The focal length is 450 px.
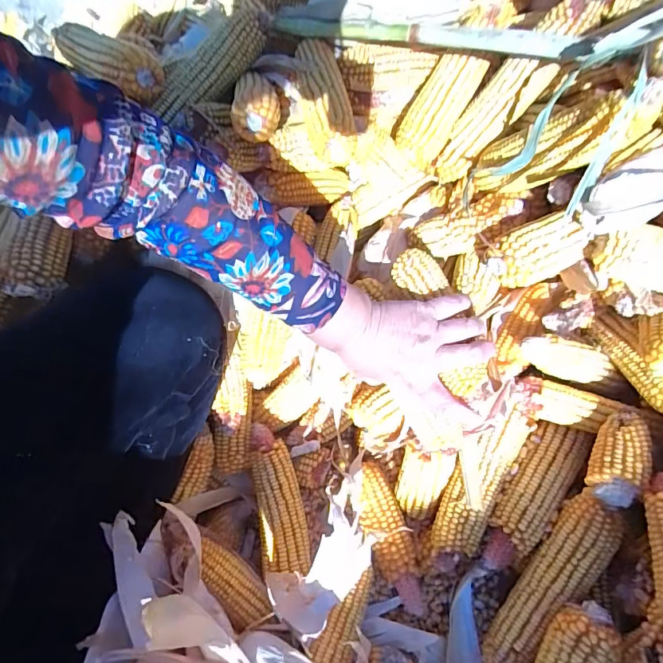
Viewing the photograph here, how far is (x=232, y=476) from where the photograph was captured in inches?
21.93

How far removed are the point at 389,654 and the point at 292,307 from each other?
368 millimetres

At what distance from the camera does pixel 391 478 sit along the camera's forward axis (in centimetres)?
57.0

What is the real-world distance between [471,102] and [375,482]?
43.6 centimetres

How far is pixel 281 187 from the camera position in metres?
0.535

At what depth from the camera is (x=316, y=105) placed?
0.463 meters

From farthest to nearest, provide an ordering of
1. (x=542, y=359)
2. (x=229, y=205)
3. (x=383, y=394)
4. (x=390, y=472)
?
1. (x=390, y=472)
2. (x=383, y=394)
3. (x=542, y=359)
4. (x=229, y=205)

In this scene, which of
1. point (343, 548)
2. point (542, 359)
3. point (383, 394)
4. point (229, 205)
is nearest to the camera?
point (229, 205)

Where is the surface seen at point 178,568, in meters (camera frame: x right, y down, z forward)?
(-0.157, 0.244, 0.464)

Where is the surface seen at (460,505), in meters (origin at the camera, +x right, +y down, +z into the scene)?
(0.135, 0.182, 0.471)

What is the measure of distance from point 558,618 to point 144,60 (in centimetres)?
68.4

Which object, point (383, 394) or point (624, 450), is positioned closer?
point (624, 450)

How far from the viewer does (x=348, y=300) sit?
0.397 metres

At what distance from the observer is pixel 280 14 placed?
0.515 m

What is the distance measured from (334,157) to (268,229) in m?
0.190

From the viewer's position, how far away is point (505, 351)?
0.486 m

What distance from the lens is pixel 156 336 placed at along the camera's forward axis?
0.394 metres

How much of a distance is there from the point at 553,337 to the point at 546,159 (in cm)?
17.3

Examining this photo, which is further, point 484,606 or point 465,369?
point 484,606

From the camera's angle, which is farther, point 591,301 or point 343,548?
point 591,301

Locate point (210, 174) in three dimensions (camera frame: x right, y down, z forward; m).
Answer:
(-0.078, -0.101, 0.291)

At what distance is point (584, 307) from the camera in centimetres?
47.6
